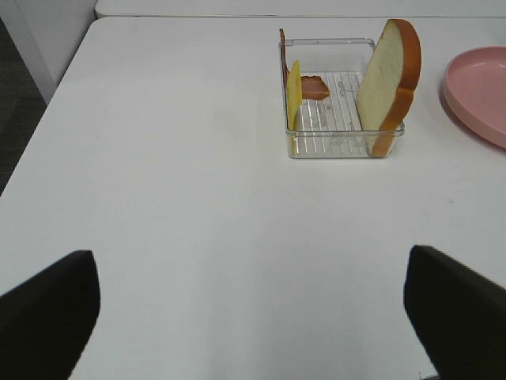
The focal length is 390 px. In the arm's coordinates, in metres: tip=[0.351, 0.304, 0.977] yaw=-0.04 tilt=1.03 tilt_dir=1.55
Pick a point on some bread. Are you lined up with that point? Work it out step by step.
Bread: at (389, 83)
Spot straight below the gripper: below the image
Error right in the image ~ 0.151 m
Error up in the image ~ 0.291 m
Image right, in the arm's axes = (cos(yaw), sin(yaw)) = (cos(-0.04), sin(-0.04)) = (0.999, -0.040)
Image up, in the arm's axes = (-sin(yaw), cos(yaw)) = (0.040, 0.999)
Move = error right * image right + error up * image up = 0.151 * (0.999, -0.040) + 0.291 * (0.040, 0.999) = (0.162, 0.285) m
Goal = tip + move = (0.351, 0.304) + (0.162, 0.285) = (0.513, 0.589) m
Length of the move = sqrt(0.162**2 + 0.285**2) = 0.328 m
Lined up (within 0.02 m)? 0.328 >= 0.02, so no
